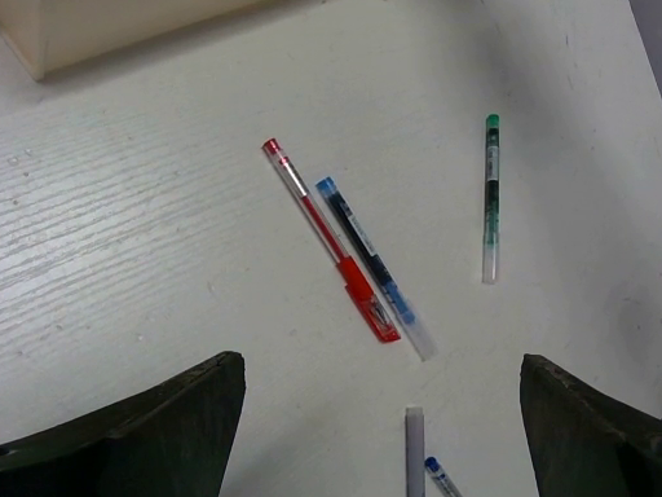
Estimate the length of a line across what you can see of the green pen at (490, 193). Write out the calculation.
Real size ≈ 14.1 cm
Edge pixels: (490, 115), (490, 282)
Apparent size = 282 - 115 = 167 px
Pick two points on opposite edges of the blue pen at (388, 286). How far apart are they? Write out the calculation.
Real size ≈ 14.2 cm
Edge pixels: (323, 179), (430, 356)
Apparent size = sqrt((430 - 323)^2 + (356 - 179)^2) = 207 px
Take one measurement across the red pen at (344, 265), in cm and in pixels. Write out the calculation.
Real size ≈ 14.7 cm
Edge pixels: (268, 140), (390, 340)
Apparent size = sqrt((390 - 268)^2 + (340 - 140)^2) = 234 px
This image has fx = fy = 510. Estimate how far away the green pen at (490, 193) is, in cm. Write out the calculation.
Depth = focal length * real size / apparent size = 510 * 14.1 / 167 = 43.1 cm
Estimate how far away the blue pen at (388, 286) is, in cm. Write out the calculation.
Depth = focal length * real size / apparent size = 510 * 14.2 / 207 = 35.0 cm
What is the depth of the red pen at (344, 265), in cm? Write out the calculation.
Depth = focal length * real size / apparent size = 510 * 14.7 / 234 = 32.0 cm
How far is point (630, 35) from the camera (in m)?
0.593
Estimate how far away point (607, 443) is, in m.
0.085
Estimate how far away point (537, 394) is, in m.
0.129
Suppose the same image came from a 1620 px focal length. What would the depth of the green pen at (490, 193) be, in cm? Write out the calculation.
Depth = focal length * real size / apparent size = 1620 * 14.1 / 167 = 136.8 cm
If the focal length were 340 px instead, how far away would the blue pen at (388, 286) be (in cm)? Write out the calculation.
Depth = focal length * real size / apparent size = 340 * 14.2 / 207 = 23.3 cm
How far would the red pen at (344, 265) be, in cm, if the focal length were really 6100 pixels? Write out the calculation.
Depth = focal length * real size / apparent size = 6100 * 14.7 / 234 = 383.2 cm
